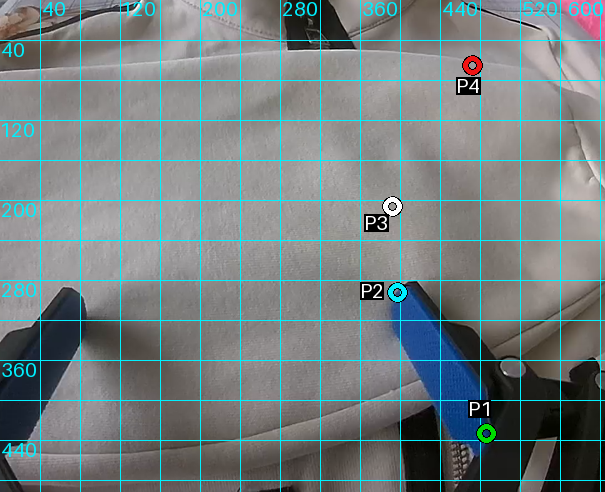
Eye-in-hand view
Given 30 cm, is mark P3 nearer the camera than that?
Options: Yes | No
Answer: Yes
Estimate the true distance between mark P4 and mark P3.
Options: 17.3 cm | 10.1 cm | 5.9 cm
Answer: 10.1 cm
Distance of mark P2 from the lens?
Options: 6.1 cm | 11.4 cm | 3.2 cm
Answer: 11.4 cm
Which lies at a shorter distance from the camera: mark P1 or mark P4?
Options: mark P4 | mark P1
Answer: mark P1
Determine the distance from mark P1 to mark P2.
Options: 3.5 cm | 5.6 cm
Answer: 5.6 cm
